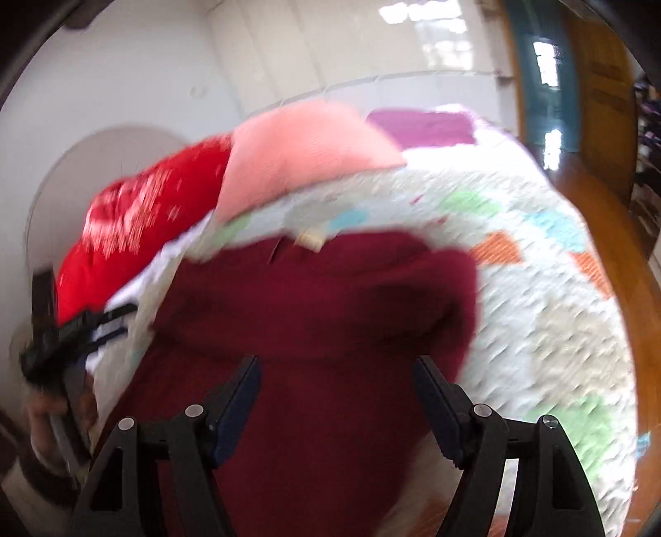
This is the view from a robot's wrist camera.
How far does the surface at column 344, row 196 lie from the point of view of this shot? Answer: It's about 40.9 cm away.
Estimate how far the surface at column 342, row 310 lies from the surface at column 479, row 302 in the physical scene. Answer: Close to 12.2 cm.
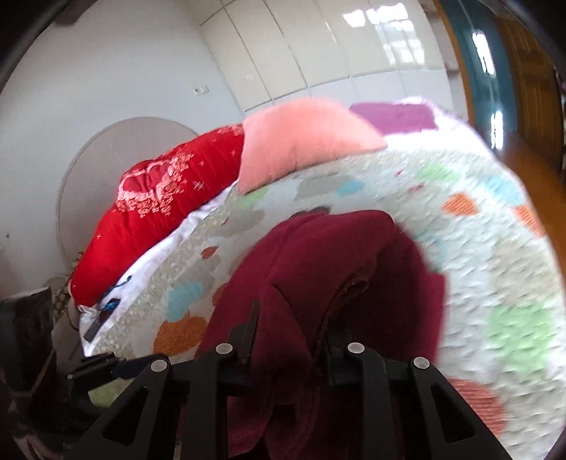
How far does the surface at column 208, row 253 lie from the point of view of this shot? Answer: It's about 42.9 cm away.
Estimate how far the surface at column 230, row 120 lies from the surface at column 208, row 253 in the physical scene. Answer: Close to 210.9 cm.
